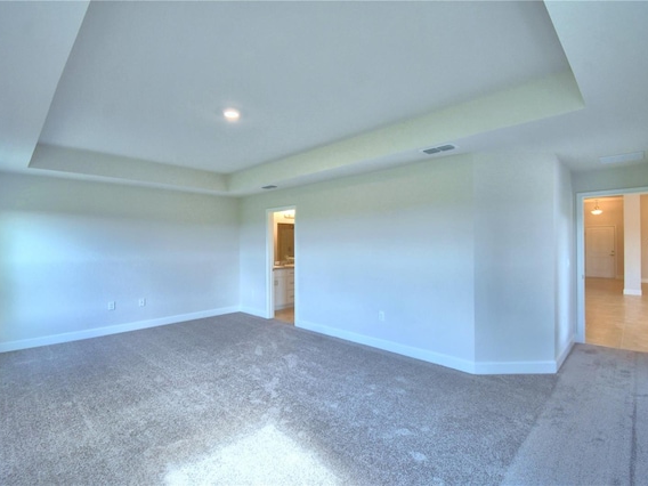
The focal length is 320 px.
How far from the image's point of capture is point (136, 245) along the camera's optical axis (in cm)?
543

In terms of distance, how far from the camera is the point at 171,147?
13.6 feet

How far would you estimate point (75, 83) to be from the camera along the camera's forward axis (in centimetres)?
247

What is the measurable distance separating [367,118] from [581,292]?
4039mm

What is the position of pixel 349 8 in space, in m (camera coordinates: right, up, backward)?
(0.14, 1.24, -1.71)

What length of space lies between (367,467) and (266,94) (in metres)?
2.82

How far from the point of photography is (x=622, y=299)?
742 cm

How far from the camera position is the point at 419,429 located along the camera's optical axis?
2.42m

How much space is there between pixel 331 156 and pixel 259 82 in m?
1.77

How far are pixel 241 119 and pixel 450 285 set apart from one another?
9.56ft

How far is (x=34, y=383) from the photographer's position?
3284 mm

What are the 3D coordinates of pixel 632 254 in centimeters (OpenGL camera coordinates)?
(776, -30, -813)

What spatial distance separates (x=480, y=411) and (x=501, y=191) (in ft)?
7.32

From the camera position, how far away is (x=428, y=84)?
8.40 ft

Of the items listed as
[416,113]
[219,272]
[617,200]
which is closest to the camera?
[416,113]

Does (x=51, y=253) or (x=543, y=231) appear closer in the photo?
(x=543, y=231)

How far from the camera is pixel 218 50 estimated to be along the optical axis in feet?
6.77

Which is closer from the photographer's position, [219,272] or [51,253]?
[51,253]

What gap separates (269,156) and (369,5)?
3.16m

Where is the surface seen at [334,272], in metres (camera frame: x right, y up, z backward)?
(0.17, -0.45, -4.96)

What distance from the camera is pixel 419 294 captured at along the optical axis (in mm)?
3981

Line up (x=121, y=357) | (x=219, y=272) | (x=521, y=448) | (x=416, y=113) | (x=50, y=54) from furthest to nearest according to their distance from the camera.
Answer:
1. (x=219, y=272)
2. (x=121, y=357)
3. (x=416, y=113)
4. (x=521, y=448)
5. (x=50, y=54)
